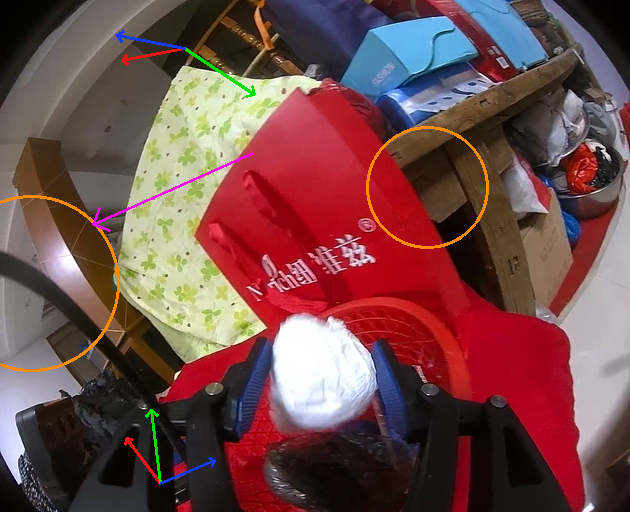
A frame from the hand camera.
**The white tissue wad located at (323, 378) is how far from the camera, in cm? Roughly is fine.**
10 centimeters

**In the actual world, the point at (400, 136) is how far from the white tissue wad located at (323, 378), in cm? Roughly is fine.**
32 centimeters

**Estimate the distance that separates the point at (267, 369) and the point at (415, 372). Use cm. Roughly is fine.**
7 centimeters

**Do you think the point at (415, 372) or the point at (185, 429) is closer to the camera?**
The point at (185, 429)

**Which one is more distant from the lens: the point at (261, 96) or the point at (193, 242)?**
The point at (193, 242)

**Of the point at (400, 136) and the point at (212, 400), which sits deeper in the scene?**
The point at (400, 136)

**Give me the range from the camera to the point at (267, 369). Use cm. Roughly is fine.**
11 centimeters

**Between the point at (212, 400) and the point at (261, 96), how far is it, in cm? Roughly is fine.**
75 centimeters

